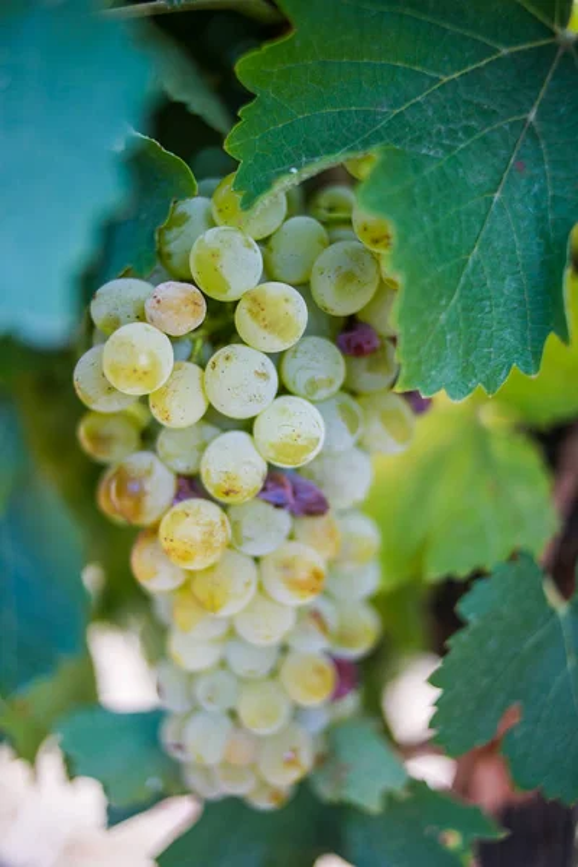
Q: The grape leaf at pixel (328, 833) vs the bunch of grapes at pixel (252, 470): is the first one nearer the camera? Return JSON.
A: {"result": false}
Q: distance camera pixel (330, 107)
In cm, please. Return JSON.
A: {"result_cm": 28.6}
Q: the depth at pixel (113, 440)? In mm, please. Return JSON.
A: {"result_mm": 319}
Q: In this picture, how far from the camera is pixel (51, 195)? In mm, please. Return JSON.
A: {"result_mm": 215}
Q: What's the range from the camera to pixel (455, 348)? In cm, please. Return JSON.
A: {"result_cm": 28.8}
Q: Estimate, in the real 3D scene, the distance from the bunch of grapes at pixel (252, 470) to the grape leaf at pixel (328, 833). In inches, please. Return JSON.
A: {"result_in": 6.4}
